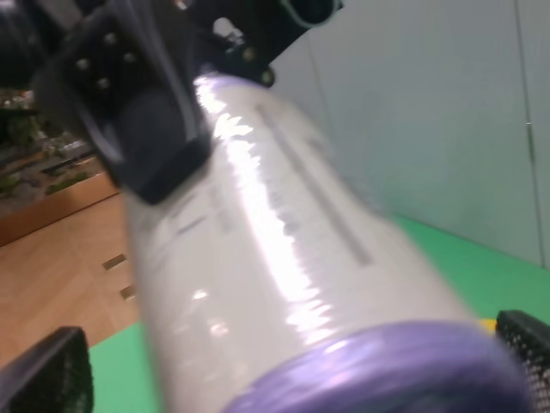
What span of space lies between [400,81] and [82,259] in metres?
3.196

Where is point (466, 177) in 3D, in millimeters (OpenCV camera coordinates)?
(263, -45, 710)

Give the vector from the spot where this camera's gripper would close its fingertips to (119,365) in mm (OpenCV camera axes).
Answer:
(-222, 189, 623)

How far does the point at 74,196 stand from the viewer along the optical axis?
4.196 meters

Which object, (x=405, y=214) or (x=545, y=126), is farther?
(x=405, y=214)

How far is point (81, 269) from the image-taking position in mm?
3390

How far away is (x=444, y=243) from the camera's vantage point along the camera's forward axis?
0.779 metres

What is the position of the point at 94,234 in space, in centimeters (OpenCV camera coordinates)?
(-132.7, 17.7, 386.6)

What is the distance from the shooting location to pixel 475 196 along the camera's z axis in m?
0.712

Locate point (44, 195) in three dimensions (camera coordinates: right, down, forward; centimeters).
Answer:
(-185.0, -12.0, 422.9)

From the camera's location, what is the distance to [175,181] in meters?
0.142

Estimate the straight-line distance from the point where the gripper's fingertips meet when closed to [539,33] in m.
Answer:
0.521

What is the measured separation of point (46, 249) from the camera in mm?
3881

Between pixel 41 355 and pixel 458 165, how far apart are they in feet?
2.251

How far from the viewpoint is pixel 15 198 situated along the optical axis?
161.79 inches

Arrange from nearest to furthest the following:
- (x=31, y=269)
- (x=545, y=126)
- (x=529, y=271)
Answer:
(x=545, y=126) → (x=529, y=271) → (x=31, y=269)

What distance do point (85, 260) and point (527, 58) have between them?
3.358 metres

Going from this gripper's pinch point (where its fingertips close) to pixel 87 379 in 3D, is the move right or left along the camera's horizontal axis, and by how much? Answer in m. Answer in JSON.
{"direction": "left", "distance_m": 0.045}

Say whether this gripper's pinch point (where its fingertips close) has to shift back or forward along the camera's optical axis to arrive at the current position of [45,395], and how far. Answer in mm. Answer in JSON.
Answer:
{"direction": "back", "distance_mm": 24}

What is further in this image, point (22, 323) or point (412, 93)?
point (22, 323)

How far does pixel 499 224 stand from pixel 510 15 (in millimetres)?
277

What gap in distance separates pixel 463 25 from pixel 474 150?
0.159 metres

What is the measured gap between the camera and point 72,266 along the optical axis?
136.66 inches

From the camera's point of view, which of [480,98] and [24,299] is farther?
[24,299]

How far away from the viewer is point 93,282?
124.50 inches

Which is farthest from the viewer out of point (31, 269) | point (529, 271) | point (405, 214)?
point (31, 269)

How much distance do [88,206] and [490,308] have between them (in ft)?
13.470
